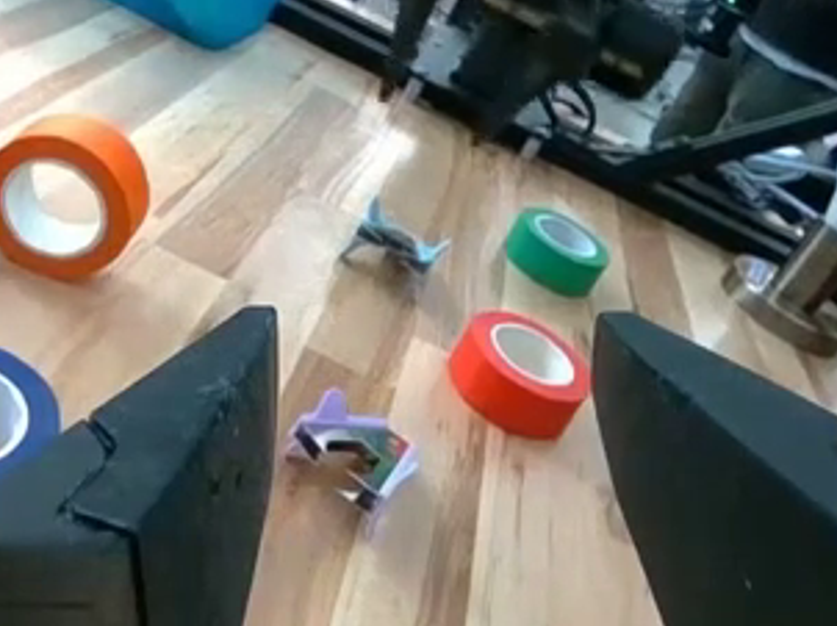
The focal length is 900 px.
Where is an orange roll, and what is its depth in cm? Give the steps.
Location: (65, 247)
Opposite edges: (22, 131), (110, 262)
Size in pixels = √((110 - 22)² + (262 - 131)²) = 158 px
True size ≈ 6.1 cm
Depth = focal length × true size / size in pixels = 900 × 6.1 / 158 = 34.7 cm
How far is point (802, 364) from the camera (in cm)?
62.0
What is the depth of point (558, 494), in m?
0.382
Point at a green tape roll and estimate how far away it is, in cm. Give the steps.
Location: (558, 253)
Opposite edges: (515, 225), (596, 278)
Size in pixels = √((596 - 515)² + (278 - 225)²) = 97 px
True size ≈ 5.9 cm
Depth = focal length × true size / size in pixels = 900 × 5.9 / 97 = 54.7 cm
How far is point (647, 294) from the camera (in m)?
0.610
